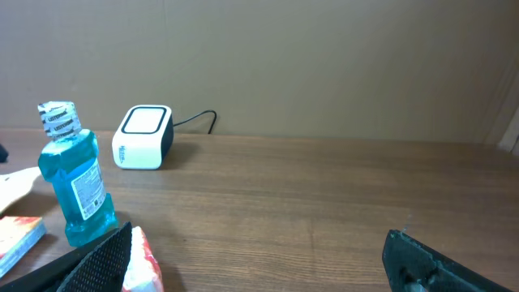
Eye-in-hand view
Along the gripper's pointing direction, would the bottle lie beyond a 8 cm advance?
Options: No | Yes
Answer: Yes
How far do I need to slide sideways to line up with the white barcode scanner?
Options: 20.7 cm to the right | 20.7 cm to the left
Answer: 20.7 cm to the left
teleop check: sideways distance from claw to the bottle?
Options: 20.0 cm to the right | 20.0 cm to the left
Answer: 20.0 cm to the left
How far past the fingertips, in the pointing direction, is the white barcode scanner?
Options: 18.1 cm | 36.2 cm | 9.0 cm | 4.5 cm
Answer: 36.2 cm
